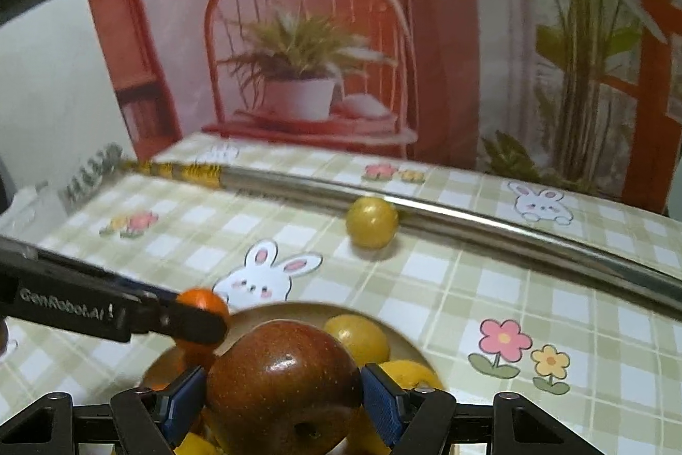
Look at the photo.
Would a camera move just long enough to touch the yellow round fruit near 371,219 be too short to touch the dark red apple?
a. yes
b. no
Answer:
b
Treated as a south-up map, would the yellow round fruit near 371,219 lie to the north of the dark red apple?
a. no
b. yes
Answer:
a
To get the dark red apple sharp after focusing on the yellow round fruit near 371,219, would the focus have to move farther out?
a. yes
b. no
Answer:
b
